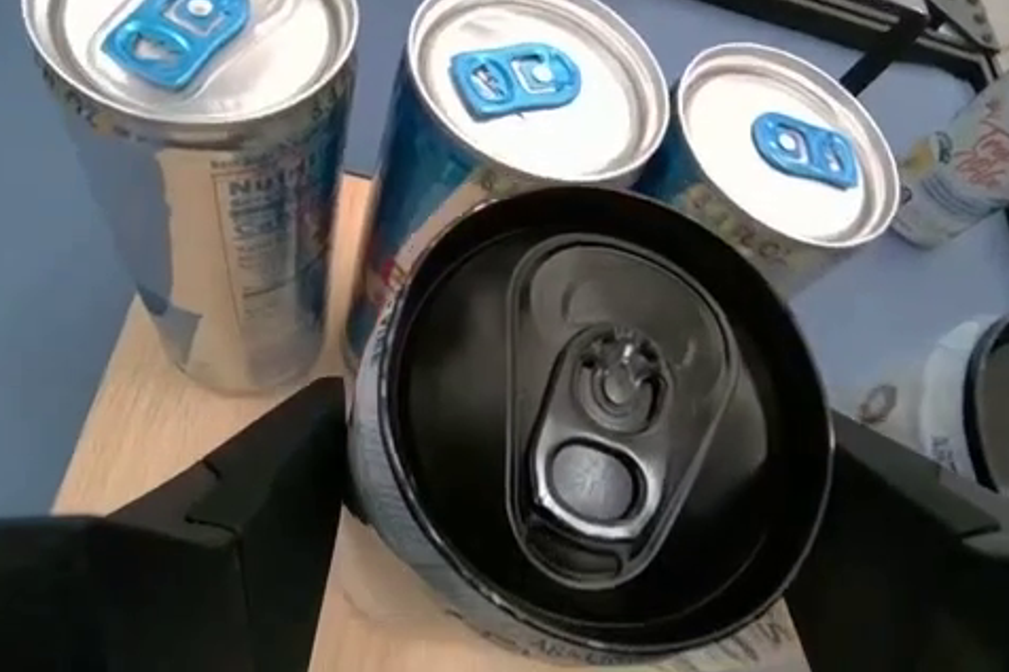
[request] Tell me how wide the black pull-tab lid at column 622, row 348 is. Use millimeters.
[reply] It's about 26 millimeters across.
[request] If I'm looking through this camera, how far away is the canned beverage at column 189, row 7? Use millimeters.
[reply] 113 millimeters or so.
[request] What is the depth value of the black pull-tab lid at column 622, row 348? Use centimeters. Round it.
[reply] Its depth is about 8 centimeters.
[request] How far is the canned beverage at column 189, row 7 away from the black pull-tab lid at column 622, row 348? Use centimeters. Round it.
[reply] They're about 9 centimeters apart.
